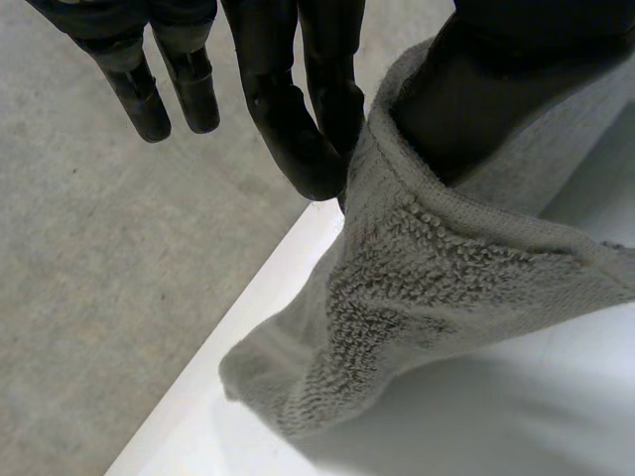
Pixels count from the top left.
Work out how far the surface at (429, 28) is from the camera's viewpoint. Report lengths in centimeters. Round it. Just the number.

88

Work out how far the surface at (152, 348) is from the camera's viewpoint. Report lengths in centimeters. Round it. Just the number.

62

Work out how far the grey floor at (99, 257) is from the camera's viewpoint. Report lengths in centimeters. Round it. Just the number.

59

